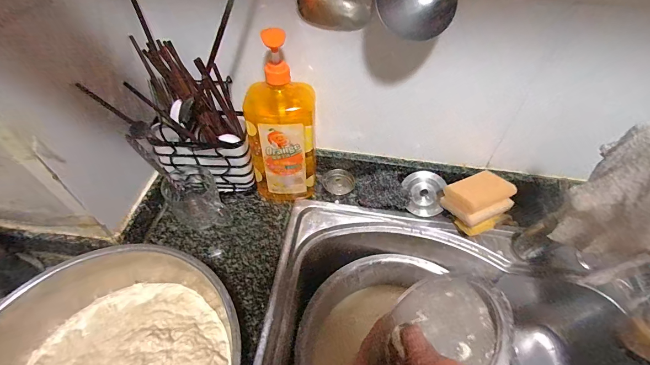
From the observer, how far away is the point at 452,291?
1.248 feet

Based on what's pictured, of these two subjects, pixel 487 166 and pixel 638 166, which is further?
pixel 487 166

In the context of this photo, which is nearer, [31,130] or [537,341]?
[31,130]

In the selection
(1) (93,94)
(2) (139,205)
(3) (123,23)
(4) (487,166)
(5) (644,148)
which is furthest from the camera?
(4) (487,166)

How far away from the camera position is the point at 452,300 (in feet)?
1.25

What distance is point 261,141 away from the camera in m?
0.48

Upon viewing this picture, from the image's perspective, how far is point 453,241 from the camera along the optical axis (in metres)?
0.54

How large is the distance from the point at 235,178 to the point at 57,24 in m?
0.29

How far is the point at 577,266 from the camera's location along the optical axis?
51.9 cm

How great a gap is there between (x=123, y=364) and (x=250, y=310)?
0.511ft

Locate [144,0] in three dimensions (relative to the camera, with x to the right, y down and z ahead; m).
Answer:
(-0.256, -0.258, 0.453)

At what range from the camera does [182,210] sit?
48.9cm

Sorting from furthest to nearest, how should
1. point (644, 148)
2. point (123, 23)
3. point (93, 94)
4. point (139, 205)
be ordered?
point (139, 205), point (123, 23), point (93, 94), point (644, 148)

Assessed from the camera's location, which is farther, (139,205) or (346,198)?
(346,198)

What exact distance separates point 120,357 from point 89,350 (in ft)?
0.16

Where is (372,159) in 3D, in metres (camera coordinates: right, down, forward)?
(0.088, -0.042, 0.589)

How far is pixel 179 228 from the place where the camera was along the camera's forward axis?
1.751 ft

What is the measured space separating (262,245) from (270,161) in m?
0.14

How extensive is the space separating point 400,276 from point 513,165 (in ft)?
0.94

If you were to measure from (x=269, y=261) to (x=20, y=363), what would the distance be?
31.0 centimetres

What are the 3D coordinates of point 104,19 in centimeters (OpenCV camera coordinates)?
(-28.5, -21.0, 41.0)

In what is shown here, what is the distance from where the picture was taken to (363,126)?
0.63m

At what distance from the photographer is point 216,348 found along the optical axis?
384mm
